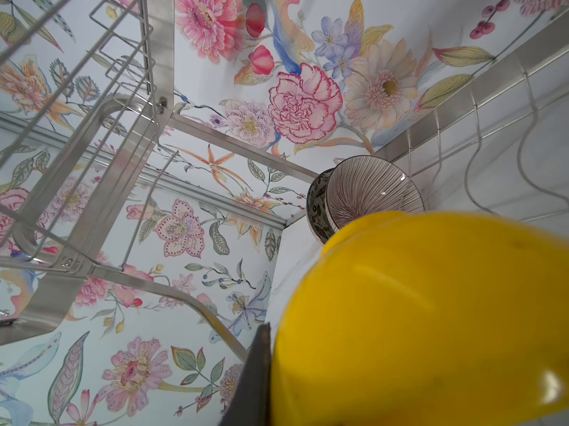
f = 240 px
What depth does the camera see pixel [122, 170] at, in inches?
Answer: 9.8
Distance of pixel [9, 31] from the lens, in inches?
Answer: 14.8
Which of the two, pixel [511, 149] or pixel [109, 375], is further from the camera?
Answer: pixel [109, 375]
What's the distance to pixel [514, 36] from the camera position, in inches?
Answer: 10.3
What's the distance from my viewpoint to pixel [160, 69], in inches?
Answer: 9.6
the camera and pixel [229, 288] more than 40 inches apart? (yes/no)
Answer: No.
